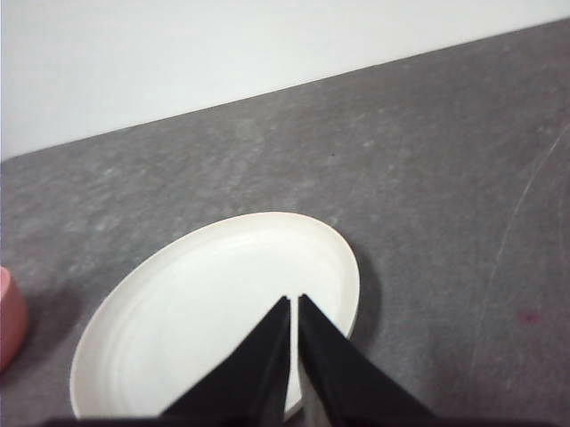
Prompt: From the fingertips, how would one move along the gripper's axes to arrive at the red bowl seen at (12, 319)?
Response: Left: 0.217 m, down: 0.118 m and forward: 0.156 m

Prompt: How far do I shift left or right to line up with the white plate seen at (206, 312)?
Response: Left: 0.065 m

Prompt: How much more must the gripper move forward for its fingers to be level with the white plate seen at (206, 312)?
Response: About 0.148 m

